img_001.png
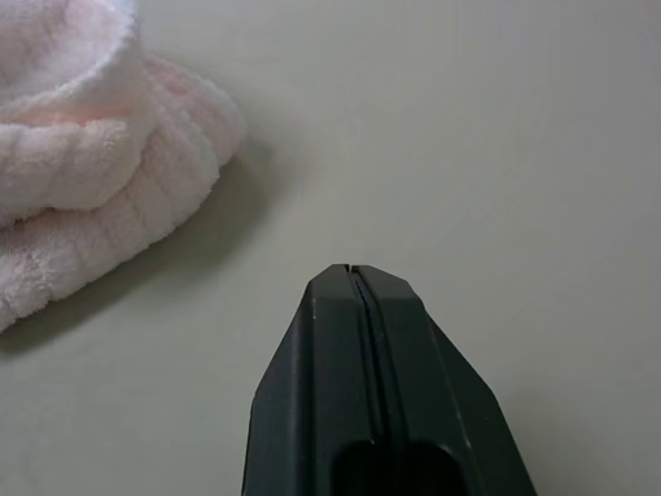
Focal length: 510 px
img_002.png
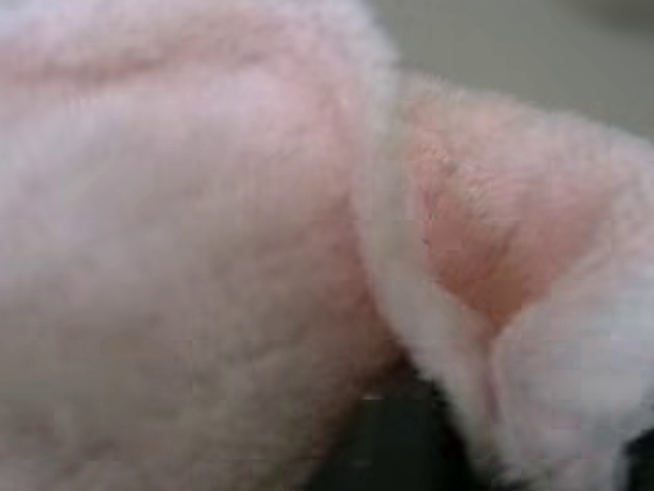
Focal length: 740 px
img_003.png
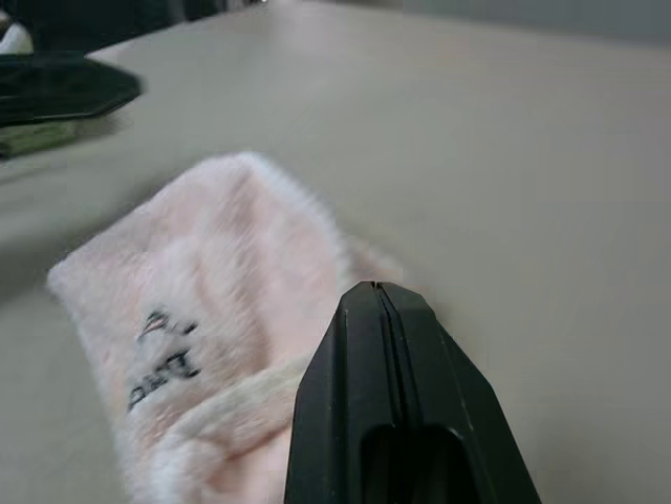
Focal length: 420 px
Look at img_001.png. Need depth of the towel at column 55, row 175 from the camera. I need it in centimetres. 13.7
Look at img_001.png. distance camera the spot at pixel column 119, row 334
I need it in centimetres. 15.7
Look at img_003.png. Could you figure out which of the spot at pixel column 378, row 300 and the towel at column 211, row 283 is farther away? towel at column 211, row 283
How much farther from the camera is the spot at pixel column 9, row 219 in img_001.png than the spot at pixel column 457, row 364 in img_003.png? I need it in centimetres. 8.3
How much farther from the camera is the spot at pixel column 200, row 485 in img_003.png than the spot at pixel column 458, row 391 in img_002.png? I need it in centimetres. 4.3
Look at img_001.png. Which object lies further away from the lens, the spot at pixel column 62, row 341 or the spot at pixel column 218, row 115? spot at pixel column 218, row 115
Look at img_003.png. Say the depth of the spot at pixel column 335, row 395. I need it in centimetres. 6.3
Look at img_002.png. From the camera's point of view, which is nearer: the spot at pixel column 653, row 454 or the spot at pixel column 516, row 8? spot at pixel column 653, row 454
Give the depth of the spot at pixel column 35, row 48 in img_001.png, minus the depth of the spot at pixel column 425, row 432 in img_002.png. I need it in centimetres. 11.0
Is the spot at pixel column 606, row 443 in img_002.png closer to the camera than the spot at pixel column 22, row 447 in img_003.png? yep
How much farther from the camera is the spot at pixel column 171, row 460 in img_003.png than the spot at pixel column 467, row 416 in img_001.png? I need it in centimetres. 5.5
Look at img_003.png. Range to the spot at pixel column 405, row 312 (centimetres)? 7.6
